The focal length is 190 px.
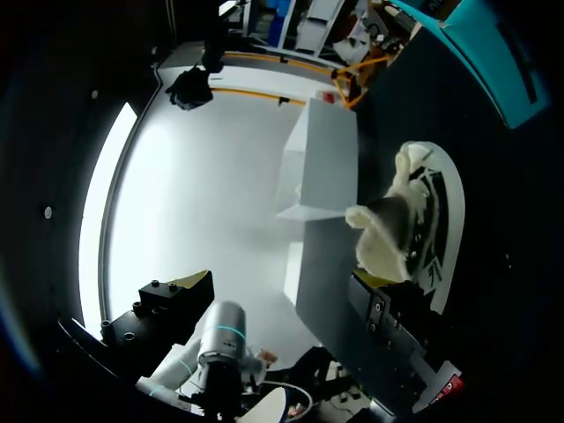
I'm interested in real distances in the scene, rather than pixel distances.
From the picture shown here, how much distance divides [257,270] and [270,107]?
5.479ft

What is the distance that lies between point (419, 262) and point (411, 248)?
0.02 metres

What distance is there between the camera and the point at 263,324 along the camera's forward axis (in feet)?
4.87

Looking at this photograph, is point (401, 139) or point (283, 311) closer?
point (401, 139)

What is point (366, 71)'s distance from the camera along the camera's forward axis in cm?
145.1

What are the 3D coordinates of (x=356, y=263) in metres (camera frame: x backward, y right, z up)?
(-0.371, 0.160, -0.119)

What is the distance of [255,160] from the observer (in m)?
1.70

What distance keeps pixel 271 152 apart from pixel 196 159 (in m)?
0.72

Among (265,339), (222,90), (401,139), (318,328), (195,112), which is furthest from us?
(195,112)

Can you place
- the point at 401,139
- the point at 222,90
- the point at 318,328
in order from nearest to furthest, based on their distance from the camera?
1. the point at 401,139
2. the point at 318,328
3. the point at 222,90

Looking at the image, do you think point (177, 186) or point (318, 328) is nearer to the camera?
point (318, 328)

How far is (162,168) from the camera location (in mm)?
1507

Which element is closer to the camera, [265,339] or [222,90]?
[222,90]

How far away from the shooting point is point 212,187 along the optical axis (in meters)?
1.59

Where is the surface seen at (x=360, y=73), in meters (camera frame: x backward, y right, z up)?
(-1.562, 0.886, 1.535)

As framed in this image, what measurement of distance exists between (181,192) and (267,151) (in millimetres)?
906

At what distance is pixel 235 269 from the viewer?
5.003 ft

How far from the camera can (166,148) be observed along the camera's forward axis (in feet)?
5.05

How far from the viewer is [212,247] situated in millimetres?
1514

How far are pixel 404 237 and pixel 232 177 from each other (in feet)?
5.35

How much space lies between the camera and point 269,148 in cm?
174.7

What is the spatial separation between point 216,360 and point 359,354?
0.902 feet

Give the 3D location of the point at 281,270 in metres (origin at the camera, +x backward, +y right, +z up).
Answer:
(-1.605, -0.010, -0.553)
